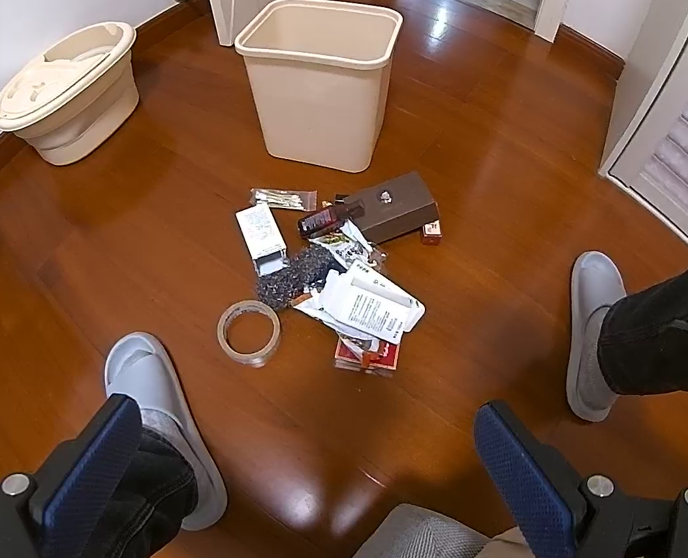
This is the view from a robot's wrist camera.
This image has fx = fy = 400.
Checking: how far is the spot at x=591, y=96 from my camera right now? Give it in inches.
36.9 in
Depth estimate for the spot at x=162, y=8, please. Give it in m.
0.886 m
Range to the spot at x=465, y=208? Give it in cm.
70.3 cm
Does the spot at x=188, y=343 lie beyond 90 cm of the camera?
no
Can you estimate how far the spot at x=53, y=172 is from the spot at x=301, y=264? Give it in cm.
62.8 cm
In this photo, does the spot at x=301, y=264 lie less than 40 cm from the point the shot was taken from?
no
